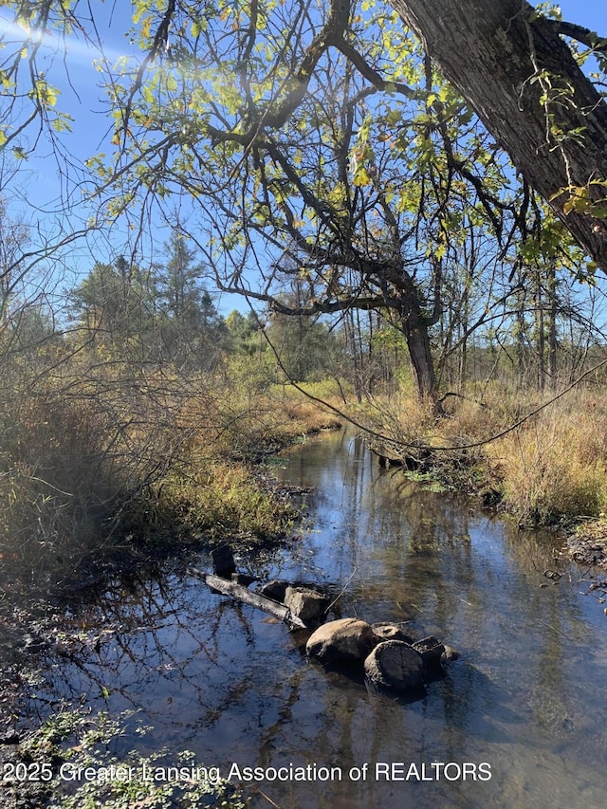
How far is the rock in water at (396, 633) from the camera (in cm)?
477.0
